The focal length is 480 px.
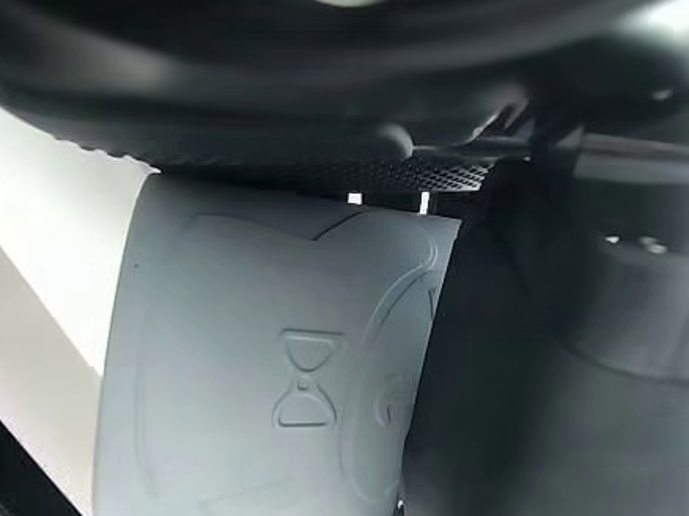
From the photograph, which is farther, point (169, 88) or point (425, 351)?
point (425, 351)

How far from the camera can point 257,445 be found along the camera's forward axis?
89mm

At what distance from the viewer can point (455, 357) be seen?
0.07 metres

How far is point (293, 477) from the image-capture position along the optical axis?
89mm

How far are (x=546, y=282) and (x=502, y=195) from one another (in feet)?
0.05

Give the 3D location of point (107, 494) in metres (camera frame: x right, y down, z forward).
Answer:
(-0.042, 0.042, 0.086)

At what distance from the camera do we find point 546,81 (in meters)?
0.05

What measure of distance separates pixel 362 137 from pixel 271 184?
4.0 cm

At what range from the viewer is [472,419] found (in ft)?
0.23

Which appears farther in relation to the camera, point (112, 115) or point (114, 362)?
point (114, 362)

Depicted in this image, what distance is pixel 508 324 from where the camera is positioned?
0.213ft

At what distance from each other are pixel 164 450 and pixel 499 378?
6.2 centimetres

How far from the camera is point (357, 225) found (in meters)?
0.10

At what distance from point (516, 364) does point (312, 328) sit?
0.04m

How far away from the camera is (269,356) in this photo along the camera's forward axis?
8.9 cm

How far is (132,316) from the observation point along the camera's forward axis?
8.9cm

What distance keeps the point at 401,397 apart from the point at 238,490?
0.115 ft

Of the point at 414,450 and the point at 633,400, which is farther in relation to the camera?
the point at 414,450

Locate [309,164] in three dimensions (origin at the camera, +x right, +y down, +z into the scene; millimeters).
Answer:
(-6, -17, 86)

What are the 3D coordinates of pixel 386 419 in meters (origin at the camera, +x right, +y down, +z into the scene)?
(0.008, 0.031, 0.090)
